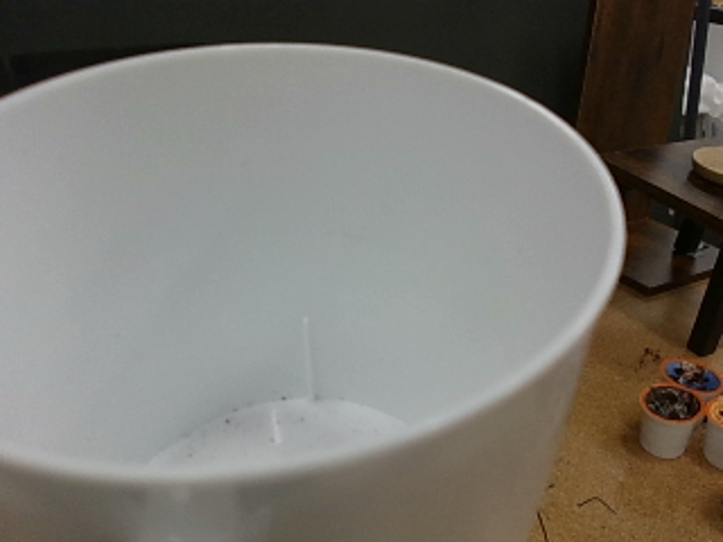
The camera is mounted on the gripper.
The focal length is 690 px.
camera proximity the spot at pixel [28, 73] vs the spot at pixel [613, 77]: the spot at pixel [28, 73]
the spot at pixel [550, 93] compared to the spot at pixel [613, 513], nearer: the spot at pixel [613, 513]
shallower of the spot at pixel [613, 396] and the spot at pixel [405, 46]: the spot at pixel [613, 396]
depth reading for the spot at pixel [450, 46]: 76.3 cm
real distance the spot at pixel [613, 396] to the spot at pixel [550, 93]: 39.8 cm
